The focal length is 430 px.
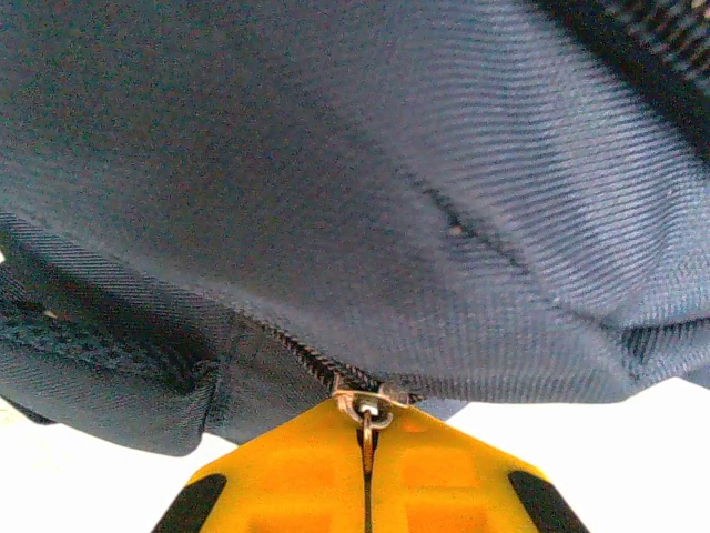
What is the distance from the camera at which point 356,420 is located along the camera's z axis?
0.260 feet

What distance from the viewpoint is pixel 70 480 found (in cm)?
16.0

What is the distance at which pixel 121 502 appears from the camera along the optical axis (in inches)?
6.35

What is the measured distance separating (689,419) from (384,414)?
0.20 metres

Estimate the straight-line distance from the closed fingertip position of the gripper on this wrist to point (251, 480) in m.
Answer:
0.04

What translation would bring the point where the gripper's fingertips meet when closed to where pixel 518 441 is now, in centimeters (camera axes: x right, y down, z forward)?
(6.8, 4.2, 9.4)

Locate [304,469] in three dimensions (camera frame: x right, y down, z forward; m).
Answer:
(-0.009, 0.032, 0.068)

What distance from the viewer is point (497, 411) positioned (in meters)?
0.19

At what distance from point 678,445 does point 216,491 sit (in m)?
0.22

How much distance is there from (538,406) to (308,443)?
152mm

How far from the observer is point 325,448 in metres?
0.07

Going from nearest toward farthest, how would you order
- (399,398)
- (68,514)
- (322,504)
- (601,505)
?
(322,504) → (399,398) → (68,514) → (601,505)

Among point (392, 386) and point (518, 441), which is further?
point (518, 441)

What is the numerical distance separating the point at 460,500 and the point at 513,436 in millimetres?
145

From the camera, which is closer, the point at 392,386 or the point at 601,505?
the point at 392,386

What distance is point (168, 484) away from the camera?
0.541ft

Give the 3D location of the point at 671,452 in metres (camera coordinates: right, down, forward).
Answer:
(0.143, 0.085, 0.196)

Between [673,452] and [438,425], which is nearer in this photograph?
[438,425]

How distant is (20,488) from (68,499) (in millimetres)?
17

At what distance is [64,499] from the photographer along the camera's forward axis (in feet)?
0.52

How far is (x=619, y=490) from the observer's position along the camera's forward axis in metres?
0.19

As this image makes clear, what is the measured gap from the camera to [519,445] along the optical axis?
187mm

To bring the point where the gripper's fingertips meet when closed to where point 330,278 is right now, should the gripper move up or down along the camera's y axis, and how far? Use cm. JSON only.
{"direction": "up", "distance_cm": 3.3}

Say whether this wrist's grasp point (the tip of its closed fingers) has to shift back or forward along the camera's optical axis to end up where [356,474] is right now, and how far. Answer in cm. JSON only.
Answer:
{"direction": "back", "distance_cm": 2.9}

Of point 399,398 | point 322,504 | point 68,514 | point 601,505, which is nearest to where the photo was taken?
point 322,504

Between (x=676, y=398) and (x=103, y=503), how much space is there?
251mm

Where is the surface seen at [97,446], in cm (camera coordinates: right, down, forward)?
(-10.0, 6.9, 16.4)
